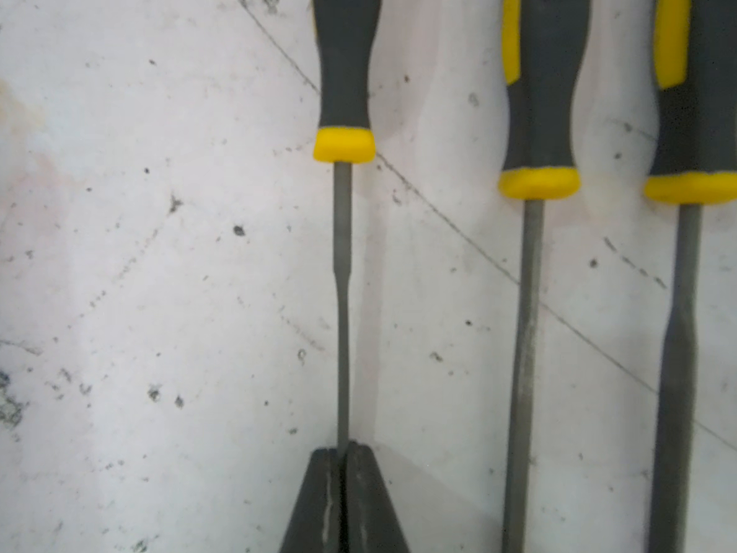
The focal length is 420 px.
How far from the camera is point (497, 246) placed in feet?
0.328

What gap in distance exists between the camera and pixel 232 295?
0.326 ft

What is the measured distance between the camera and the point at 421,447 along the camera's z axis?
4.07 inches

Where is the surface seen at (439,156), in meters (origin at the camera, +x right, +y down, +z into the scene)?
(0.016, -0.027, 0.098)

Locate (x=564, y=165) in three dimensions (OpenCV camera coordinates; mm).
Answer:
(38, -21, 84)

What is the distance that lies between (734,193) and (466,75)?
0.187ft

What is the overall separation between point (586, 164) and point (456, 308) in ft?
0.142

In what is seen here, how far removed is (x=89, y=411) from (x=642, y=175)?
0.142 m

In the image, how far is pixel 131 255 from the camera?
0.098 metres

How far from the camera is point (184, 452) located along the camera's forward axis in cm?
10.2

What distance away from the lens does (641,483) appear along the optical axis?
4.14 inches

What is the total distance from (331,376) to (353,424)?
12mm

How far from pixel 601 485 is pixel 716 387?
0.033 metres

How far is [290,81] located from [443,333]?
0.067m

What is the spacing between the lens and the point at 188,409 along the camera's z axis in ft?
0.333

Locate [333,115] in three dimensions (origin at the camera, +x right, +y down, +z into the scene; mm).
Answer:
(-7, -30, 80)

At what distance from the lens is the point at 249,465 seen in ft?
0.338

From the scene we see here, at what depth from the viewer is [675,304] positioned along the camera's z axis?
0.096 m
